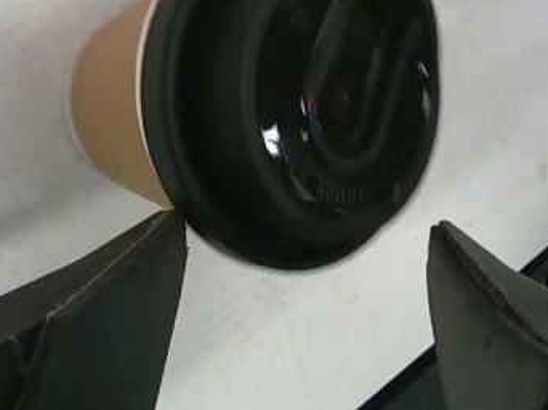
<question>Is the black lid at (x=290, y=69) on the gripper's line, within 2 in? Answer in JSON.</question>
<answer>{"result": true}</answer>
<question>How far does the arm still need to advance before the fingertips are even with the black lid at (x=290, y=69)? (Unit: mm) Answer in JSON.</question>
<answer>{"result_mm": 21}</answer>
